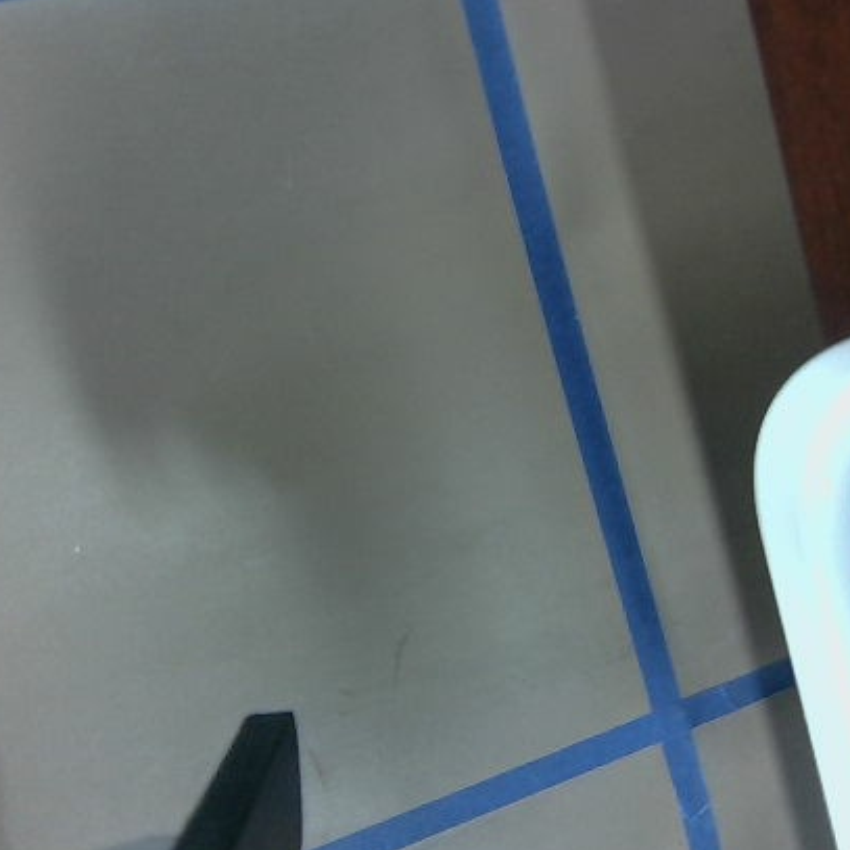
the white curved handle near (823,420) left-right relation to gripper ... right
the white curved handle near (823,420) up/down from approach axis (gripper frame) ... up: 55 millimeters
